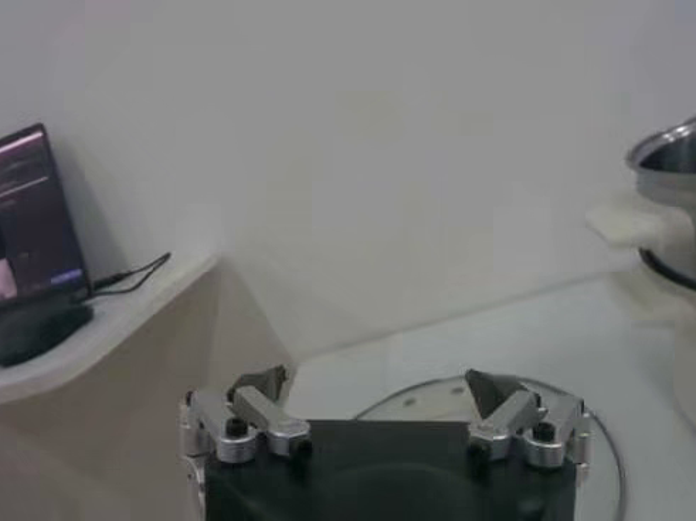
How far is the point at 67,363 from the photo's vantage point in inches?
16.07

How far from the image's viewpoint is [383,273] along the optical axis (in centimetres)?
68.2

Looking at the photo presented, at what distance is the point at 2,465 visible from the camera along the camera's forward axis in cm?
86.5

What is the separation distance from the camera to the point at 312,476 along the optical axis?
0.452 feet

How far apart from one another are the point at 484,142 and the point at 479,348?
0.877 feet

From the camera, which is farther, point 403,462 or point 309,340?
point 309,340

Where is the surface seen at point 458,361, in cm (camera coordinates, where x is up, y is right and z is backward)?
(-12.5, 13.7, -57.1)

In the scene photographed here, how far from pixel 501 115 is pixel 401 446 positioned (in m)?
0.535

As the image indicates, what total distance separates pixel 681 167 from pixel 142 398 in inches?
31.73

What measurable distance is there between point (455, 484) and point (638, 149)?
33.4cm

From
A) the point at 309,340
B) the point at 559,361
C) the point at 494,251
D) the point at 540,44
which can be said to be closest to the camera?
the point at 559,361

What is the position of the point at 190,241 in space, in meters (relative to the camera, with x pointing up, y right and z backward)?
(0.028, -0.235, -0.705)

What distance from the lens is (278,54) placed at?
0.609m

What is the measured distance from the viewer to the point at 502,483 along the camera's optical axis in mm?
133

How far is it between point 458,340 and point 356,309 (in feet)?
0.538

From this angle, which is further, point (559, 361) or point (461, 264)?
point (461, 264)

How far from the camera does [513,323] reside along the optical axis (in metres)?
0.605

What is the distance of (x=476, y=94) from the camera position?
1.932ft

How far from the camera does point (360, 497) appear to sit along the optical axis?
128 mm

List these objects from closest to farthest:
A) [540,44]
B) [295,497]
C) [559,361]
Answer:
1. [295,497]
2. [559,361]
3. [540,44]

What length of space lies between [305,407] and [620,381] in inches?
14.08

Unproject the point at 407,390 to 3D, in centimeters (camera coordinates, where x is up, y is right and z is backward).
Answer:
(-15.1, 7.0, -54.2)

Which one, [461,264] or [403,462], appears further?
[461,264]
